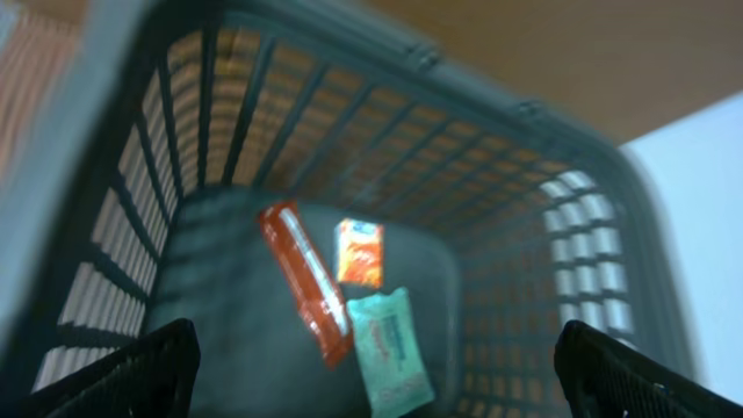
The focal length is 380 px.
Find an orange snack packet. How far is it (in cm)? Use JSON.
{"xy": [356, 233], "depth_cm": 45.2}
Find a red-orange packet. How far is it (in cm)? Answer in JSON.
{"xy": [320, 303], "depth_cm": 40.4}
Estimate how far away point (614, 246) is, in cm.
35.6
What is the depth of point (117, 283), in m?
0.229
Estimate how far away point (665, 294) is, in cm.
31.7
